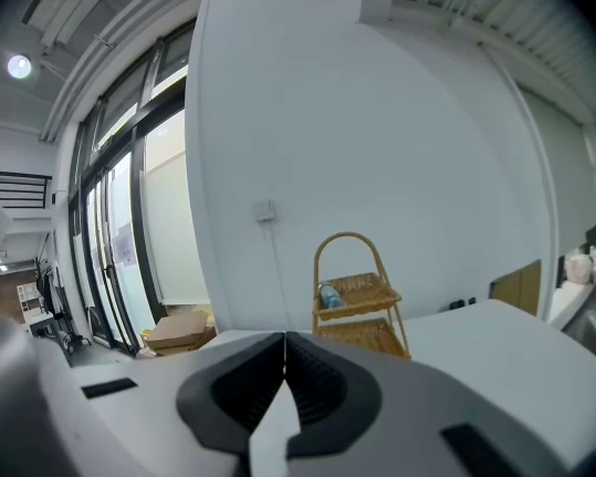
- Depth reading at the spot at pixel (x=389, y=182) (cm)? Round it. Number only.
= 63
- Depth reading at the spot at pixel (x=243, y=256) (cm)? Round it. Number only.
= 72
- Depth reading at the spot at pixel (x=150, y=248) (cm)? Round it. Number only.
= 119
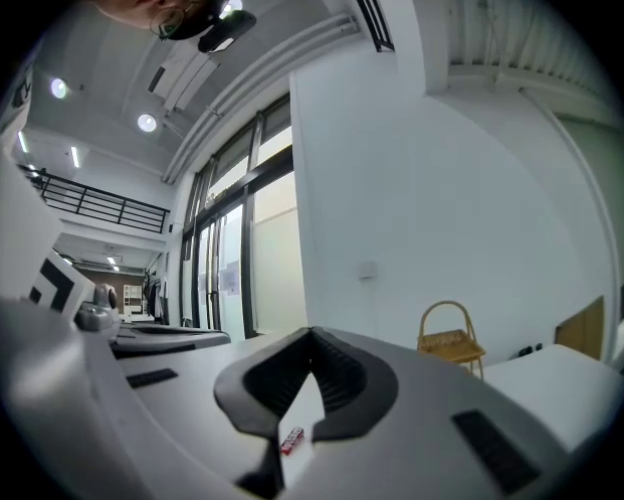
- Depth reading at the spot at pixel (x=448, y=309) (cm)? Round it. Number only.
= 52
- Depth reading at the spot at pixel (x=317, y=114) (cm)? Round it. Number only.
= 114
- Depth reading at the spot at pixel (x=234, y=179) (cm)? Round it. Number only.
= 223
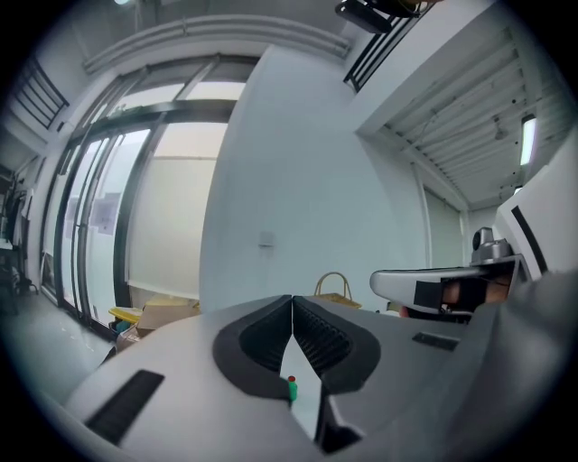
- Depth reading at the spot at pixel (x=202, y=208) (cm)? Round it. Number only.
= 100
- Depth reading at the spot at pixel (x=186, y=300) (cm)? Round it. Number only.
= 86
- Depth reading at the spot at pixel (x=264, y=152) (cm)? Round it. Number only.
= 87
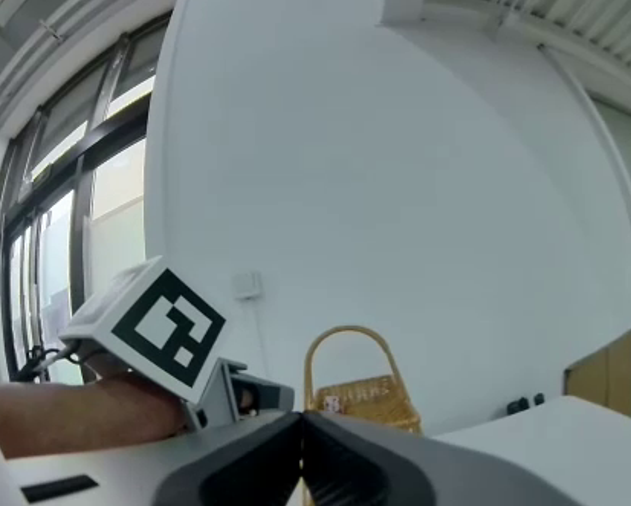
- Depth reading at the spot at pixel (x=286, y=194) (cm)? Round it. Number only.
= 75
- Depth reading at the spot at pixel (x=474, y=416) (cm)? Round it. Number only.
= 54
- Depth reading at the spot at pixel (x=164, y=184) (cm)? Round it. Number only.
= 80
